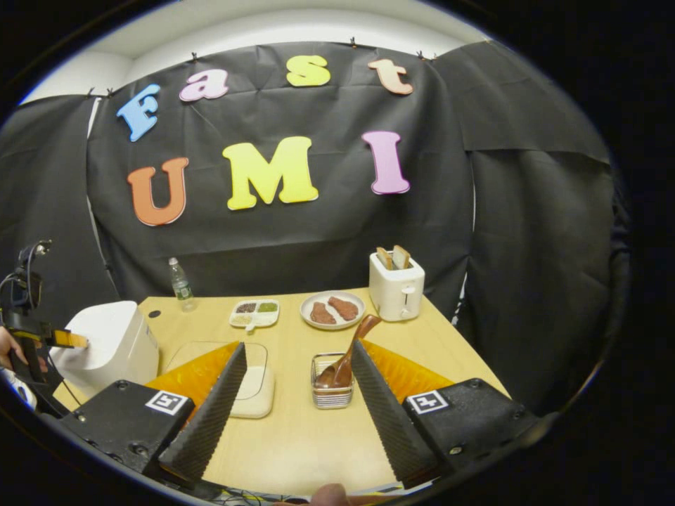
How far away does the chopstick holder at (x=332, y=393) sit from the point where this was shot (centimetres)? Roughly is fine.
~31 centimetres.
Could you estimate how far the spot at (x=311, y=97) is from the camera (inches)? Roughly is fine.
~29 inches.
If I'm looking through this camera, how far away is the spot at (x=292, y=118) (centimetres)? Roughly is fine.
~77 centimetres.
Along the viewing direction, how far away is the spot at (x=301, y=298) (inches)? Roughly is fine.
~31 inches.
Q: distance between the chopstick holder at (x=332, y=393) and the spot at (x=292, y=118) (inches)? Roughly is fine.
~41 inches.
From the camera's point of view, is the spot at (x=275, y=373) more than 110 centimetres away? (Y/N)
N.
